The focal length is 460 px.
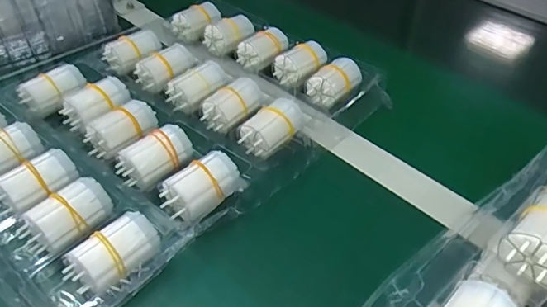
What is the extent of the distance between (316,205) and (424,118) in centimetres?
110.8

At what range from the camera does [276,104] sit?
0.44 metres

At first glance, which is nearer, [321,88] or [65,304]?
[65,304]

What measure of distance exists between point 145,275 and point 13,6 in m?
0.36

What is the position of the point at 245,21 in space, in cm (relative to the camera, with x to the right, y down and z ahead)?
(-3.4, -16.3, 56.5)

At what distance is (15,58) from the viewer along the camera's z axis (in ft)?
1.66

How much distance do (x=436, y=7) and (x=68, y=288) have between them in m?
1.19

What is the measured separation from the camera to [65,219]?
0.33m

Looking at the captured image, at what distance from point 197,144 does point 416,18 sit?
40.90 inches

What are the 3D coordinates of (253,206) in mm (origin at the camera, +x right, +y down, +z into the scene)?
(-17, 45, 386)

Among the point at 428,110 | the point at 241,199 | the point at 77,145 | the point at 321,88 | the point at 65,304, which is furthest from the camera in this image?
the point at 428,110

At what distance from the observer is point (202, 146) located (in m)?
0.41

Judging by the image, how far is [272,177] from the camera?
393mm

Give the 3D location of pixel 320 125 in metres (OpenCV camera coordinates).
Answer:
(0.045, -0.028, 0.446)

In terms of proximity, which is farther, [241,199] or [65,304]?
[241,199]

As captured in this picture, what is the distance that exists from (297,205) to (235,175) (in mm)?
73

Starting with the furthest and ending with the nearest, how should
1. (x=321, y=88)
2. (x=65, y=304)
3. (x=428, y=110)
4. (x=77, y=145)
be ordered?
1. (x=428, y=110)
2. (x=321, y=88)
3. (x=77, y=145)
4. (x=65, y=304)

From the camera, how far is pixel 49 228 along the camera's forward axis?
1.076 feet

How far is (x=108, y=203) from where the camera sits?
1.168ft

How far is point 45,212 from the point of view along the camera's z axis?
330mm

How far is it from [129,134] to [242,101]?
110 millimetres

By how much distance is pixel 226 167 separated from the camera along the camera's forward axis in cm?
37.7

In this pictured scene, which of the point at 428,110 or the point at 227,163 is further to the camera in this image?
the point at 428,110
